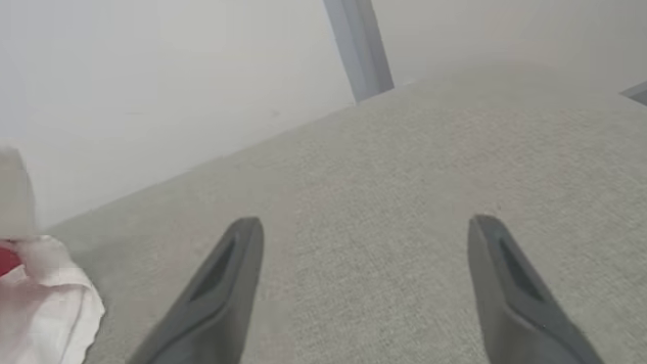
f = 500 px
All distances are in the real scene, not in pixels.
From the spot at pixel 612,49 to the spot at pixel 8,28 it is 78.4 cm.
Of the pair the spot at pixel 8,28 and the spot at pixel 10,346, the one farther out is the spot at pixel 8,28.
The depth at the spot at pixel 371,354 is 22.5 cm.
The estimated distance from the spot at pixel 546,123 to the spot at pixel 274,28 is 32.1 cm.
